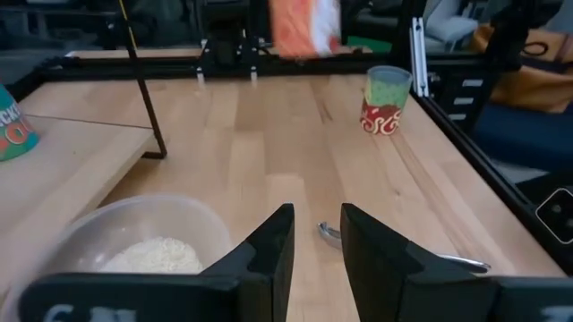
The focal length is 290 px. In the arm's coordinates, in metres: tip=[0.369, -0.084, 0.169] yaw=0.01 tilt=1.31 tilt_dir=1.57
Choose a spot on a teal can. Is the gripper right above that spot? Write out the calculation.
Teal can: pixel (19, 137)
Spot straight below the gripper: below the image
Gap right in the image: about -0.307 m
Gap up in the image: about 0.196 m
Image right, in the arm's axes = (cos(yaw), sin(yaw)) = (cos(0.01), sin(0.01)) = (1.000, 0.010)
Image up, in the arm's axes = (-sin(yaw), cos(yaw)) = (-0.010, 1.000)
Move = gap right * image right + gap up * image up = -0.307 * (1.000, 0.010) + 0.196 * (-0.010, 1.000) = (-0.309, 0.193) m
Goal = tip + move = (0.369, -0.084) + (-0.309, 0.193) = (0.060, 0.109) m
Distance to move = sqrt((-0.309)^2 + 0.193^2) = 0.364 m
Lined up (within 0.02 m)? 0.364 >= 0.02, so no
